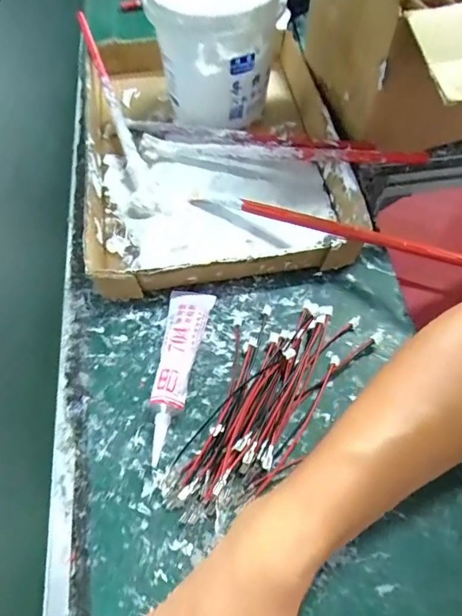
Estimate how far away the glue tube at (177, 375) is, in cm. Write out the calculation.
Edges: (191, 292), (155, 467)
Physical size ≈ 13.5 cm
Size in the image = sqrt((191 - 155)^2 + (467 - 292)^2) = 179 px
Focal length ≈ 420 px
Depth = focal length * physical size / size in the image = 420 * 13.5 / 179 = 31.7 cm
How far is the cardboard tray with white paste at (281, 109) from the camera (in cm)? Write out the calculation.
Edges: (84, 205), (367, 207)
Physical size ≈ 28.2 cm
Size in the image = sqrt((367 - 84)^2 + (207 - 205)^2) = 283 px
Depth = focal length * physical size / size in the image = 420 * 28.2 / 283 = 41.9 cm
